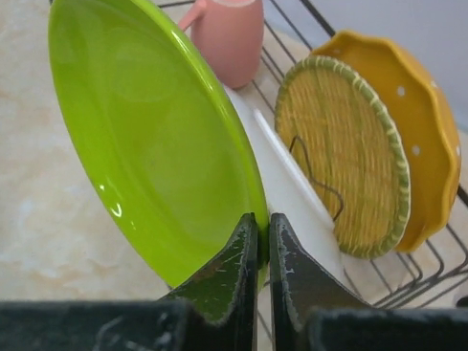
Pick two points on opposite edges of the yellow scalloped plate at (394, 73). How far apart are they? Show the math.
Physical size: about 15.6 cm
Edge pixels: (362, 36), (443, 226)
Apparent size = sqrt((443 - 362)^2 + (226 - 36)^2) = 207 px
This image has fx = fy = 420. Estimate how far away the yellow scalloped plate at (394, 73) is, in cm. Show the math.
Depth = focal length * physical size / apparent size = 420 * 15.6 / 207 = 31.7 cm
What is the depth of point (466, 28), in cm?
50.1
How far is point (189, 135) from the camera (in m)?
0.188
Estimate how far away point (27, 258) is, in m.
0.357
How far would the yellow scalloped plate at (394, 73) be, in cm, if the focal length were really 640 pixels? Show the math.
Depth = focal length * physical size / apparent size = 640 * 15.6 / 207 = 48.2 cm
